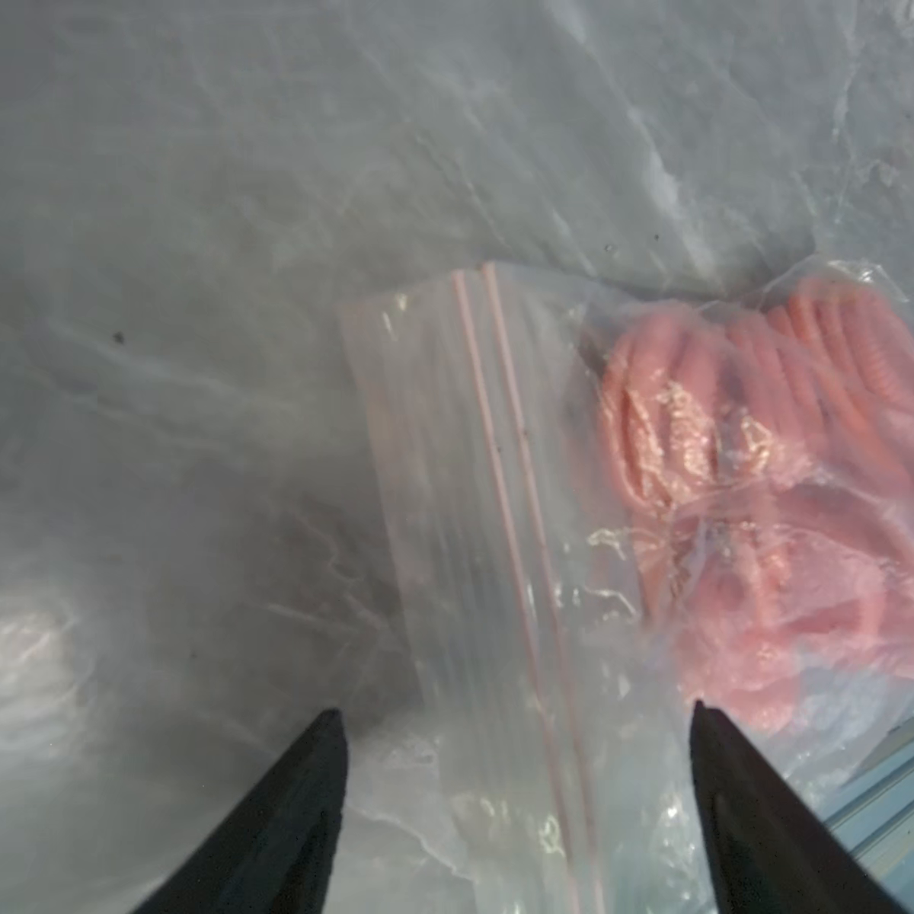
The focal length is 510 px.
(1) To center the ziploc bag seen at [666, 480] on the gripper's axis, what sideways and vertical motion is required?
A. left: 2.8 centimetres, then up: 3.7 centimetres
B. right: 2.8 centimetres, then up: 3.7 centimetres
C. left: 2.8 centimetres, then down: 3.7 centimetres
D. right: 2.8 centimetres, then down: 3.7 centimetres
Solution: B
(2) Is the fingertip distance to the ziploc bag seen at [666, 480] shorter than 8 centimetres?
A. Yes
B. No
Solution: A
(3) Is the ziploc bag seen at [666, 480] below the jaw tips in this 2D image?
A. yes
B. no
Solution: B
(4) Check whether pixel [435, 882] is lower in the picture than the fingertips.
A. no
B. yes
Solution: B
